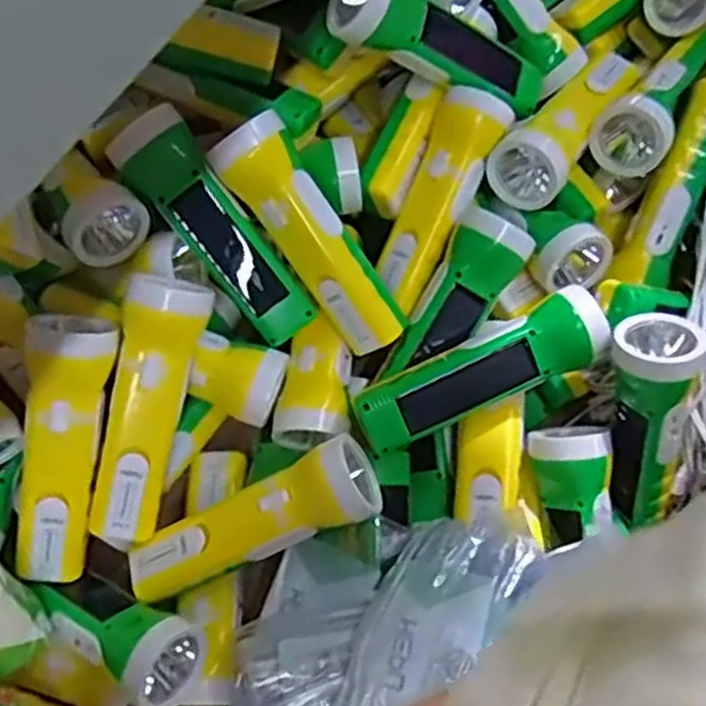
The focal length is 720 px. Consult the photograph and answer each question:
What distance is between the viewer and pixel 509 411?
1.592 feet

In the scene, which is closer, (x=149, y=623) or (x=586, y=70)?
(x=149, y=623)

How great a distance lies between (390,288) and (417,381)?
8.3cm

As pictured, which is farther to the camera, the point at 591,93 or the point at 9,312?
the point at 591,93

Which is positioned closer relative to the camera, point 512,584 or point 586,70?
point 512,584

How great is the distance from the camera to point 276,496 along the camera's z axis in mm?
444

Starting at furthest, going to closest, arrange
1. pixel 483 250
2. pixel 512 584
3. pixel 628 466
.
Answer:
pixel 628 466 → pixel 483 250 → pixel 512 584

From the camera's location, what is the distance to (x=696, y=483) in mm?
493

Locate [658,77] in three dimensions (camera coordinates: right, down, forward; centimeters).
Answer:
(21.6, -19.4, 51.1)

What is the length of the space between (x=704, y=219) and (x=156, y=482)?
41.4 centimetres

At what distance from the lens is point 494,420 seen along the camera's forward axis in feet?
1.580

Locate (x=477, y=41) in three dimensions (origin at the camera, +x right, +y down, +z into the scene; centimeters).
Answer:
(8.5, -21.4, 49.6)

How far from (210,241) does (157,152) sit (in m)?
0.063

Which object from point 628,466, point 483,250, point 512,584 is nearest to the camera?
point 512,584

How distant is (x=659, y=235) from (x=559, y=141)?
100 mm

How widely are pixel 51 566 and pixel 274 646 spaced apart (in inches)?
5.90

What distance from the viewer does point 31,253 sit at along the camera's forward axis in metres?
0.427

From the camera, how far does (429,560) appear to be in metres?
0.442

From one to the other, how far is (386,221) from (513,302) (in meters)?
0.112

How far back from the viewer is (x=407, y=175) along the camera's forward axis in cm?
51.7

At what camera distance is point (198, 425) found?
0.510 metres

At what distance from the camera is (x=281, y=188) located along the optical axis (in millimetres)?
453

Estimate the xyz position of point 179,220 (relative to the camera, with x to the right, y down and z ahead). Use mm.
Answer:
(-111, -85, 462)
